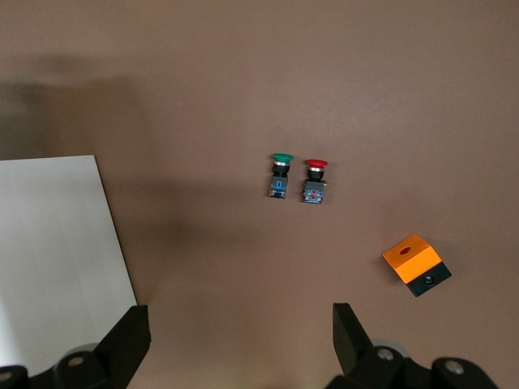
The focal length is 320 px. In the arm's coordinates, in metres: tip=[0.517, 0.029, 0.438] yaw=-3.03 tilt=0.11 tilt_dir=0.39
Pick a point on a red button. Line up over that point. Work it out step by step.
Red button: at (318, 164)
Where the gripper would land: (277, 195)
Offset right in the image ≈ 0.074 m
Offset up in the image ≈ 0.055 m
Image right, in the arm's axes = (cos(yaw), sin(yaw)) = (cos(-3.03), sin(-3.03)) = (-0.994, -0.111)
Image up, in the arm's axes = (-sin(yaw), cos(yaw)) = (0.111, -0.994)
Move = offset right · image right + offset up · image up = 0.074 · (-0.994, -0.111) + 0.055 · (0.111, -0.994) = (-0.067, -0.063) m
Target = tip + move = (0.517, 0.029) + (-0.067, -0.063) = (0.450, -0.034) m
Length of the move = √((-0.067)² + (-0.063)²) = 0.092 m
Lined up before moving (within 0.02 m)? 0.092 ≥ 0.02, so no
